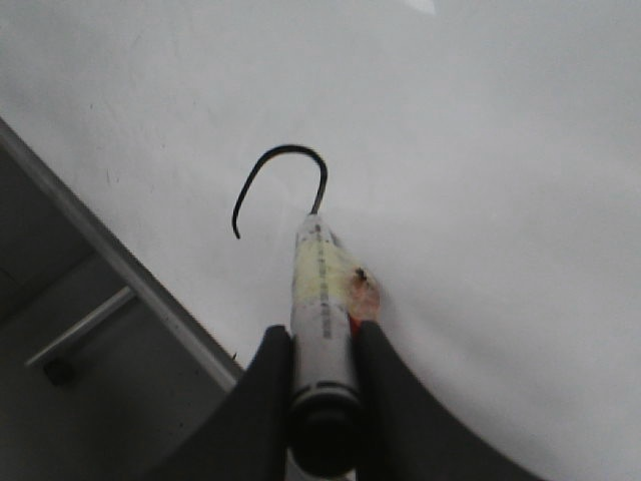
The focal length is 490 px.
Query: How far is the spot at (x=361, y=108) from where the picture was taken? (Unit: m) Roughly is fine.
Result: 0.19 m.
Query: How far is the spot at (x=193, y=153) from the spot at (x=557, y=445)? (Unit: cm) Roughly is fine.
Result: 20 cm.
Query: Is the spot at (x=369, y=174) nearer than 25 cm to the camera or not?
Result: Yes.
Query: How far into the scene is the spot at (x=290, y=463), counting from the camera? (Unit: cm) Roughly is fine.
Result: 9 cm.
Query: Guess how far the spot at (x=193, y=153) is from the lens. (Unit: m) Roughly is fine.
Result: 0.25 m.
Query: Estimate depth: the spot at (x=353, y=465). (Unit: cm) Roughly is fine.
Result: 9 cm.
